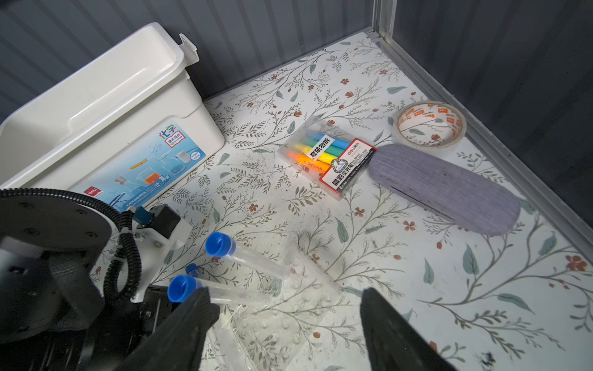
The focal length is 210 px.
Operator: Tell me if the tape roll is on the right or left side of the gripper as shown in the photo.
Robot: right
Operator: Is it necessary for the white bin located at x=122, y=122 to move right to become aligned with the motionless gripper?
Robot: yes
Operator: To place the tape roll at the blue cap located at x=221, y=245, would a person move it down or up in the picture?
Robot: down
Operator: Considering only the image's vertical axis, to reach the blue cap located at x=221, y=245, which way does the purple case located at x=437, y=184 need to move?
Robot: down
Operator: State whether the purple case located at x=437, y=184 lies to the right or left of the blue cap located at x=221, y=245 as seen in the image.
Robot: right
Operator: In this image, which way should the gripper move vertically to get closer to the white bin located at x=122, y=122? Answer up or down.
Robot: up
